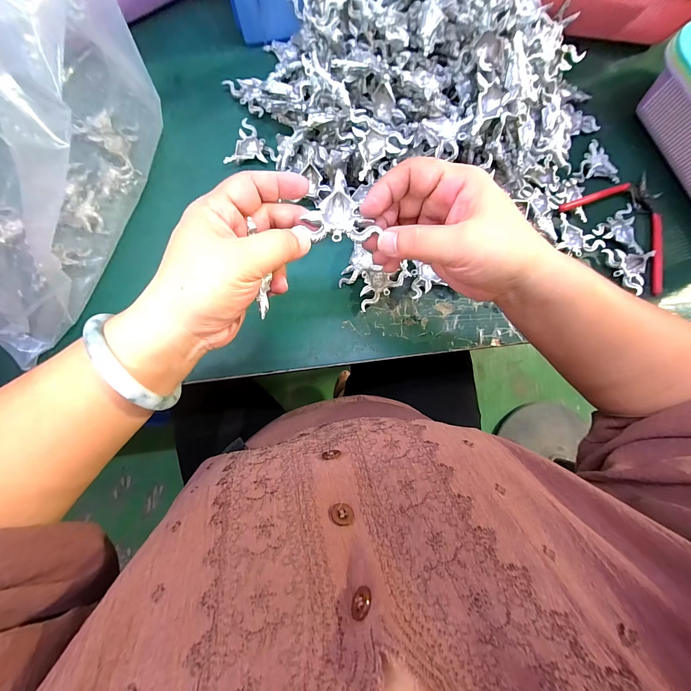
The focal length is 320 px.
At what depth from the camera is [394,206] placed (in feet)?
0.721

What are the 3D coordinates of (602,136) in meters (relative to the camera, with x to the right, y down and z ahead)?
(0.315, -0.255, 0.389)

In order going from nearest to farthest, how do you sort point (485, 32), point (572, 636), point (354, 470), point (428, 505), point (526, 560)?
point (572, 636)
point (526, 560)
point (428, 505)
point (354, 470)
point (485, 32)

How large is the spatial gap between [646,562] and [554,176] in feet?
1.280

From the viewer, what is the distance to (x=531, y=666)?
0.120m

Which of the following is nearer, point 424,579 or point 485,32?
point 424,579

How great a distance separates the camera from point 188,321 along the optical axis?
17.6cm

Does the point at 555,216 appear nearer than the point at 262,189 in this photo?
No

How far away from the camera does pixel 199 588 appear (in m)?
0.148

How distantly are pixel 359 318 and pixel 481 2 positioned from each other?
0.316 m

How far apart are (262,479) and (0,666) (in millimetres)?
122

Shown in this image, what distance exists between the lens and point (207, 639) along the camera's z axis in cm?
13.2

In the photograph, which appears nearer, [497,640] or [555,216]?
[497,640]

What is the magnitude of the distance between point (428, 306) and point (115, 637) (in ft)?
1.092

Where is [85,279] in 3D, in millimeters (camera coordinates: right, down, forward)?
(-264, -67, 323)

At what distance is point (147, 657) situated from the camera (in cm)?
13.0

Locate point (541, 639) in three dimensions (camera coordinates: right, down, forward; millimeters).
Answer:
(77, 116, 125)

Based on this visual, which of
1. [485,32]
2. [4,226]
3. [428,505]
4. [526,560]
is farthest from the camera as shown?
[485,32]

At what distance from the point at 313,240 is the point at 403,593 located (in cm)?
20.1

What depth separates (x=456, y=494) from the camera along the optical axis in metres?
0.177

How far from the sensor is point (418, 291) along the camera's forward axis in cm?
33.6

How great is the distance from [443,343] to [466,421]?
0.207 m

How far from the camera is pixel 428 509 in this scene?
0.569 ft
